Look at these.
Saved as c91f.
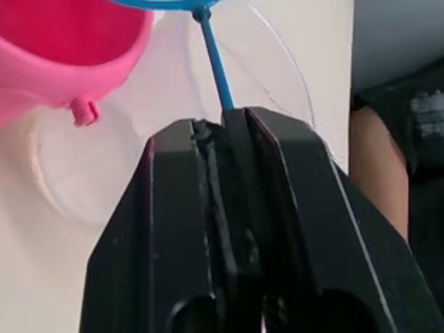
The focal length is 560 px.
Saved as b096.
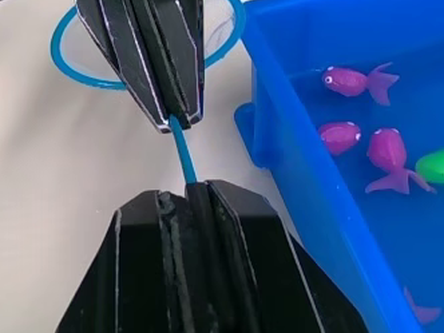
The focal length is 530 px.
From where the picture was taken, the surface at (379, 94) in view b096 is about 29.7 centimeters away.
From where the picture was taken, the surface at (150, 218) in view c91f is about 6.4 centimeters away.
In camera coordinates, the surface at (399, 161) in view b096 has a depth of 25.9 centimeters.
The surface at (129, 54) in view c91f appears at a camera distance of 27.0 centimeters.
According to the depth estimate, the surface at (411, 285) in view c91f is 6.2 centimeters from the camera.
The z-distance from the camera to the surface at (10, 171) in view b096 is 30.2 centimeters.
